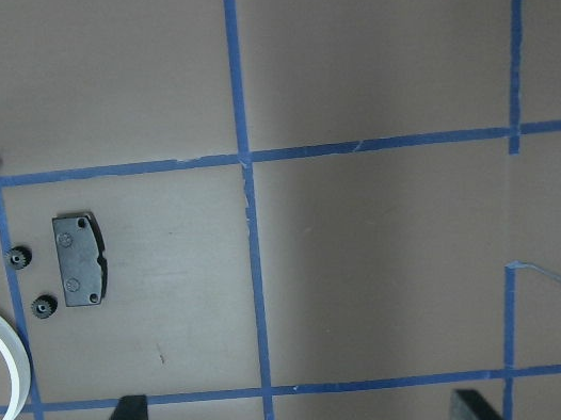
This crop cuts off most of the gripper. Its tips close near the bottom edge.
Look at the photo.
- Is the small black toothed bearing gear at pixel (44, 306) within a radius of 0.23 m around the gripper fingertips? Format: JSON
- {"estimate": false}
